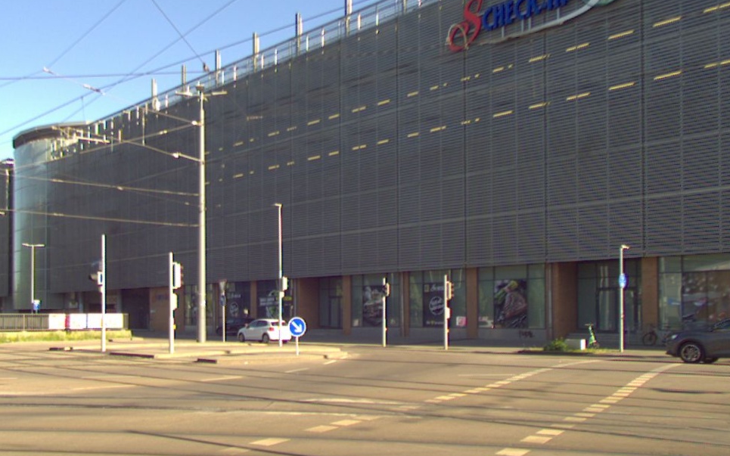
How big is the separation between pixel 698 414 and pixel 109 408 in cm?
891

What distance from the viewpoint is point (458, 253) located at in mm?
49918

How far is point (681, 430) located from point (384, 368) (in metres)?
10.9

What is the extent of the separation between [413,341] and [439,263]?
626 cm

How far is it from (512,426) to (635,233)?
34.8m

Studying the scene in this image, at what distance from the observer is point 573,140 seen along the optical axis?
4571cm

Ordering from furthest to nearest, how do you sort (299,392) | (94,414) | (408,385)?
1. (408,385)
2. (299,392)
3. (94,414)

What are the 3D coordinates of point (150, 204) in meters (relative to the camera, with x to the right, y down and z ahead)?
(-21.77, -2.43, 74.99)

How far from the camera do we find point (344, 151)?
57.0 metres

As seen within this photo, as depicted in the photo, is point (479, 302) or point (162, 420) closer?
point (162, 420)

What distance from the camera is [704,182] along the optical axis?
4107 cm

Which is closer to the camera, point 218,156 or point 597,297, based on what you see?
point 597,297

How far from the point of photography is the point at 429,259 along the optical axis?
5137cm

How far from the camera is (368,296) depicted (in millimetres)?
55262

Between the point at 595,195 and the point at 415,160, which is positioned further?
the point at 415,160

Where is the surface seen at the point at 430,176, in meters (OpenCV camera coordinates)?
(4.07, -3.23, 52.06)

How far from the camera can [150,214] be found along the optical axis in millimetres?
74887

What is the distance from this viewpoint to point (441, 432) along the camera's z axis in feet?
31.2

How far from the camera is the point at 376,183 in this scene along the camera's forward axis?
54825mm

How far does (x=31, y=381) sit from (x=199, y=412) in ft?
23.5

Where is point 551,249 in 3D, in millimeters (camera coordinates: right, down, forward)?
(10490, 1285, 46221)

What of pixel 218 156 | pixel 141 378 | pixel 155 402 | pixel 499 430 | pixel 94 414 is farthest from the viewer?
pixel 218 156

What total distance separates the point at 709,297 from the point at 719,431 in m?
33.2
